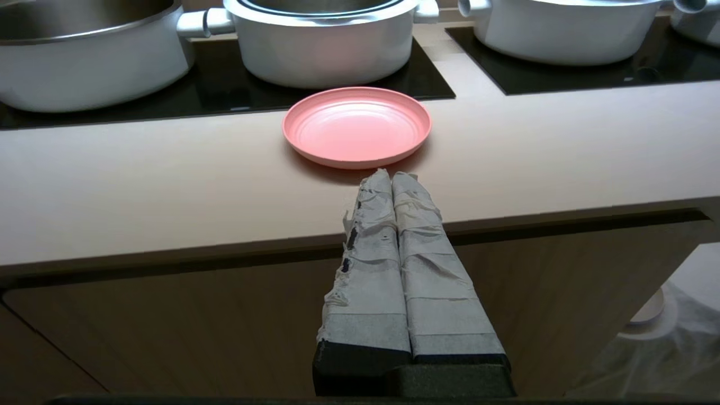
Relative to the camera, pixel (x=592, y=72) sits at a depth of 654 mm.
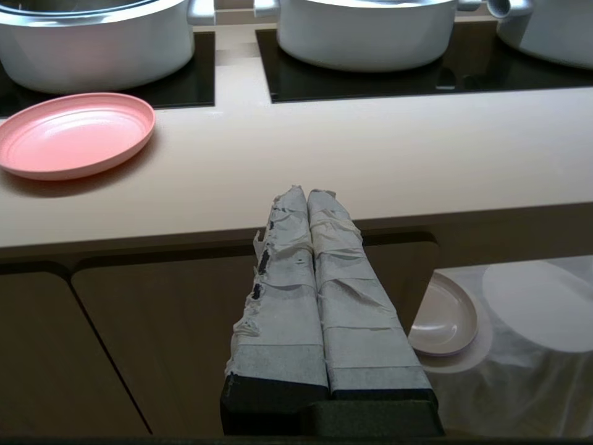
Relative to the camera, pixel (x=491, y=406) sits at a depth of 777 mm.
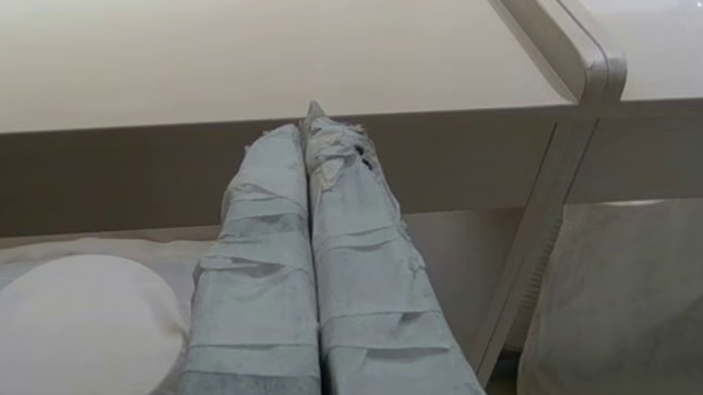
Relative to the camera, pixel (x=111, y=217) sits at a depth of 467 mm.
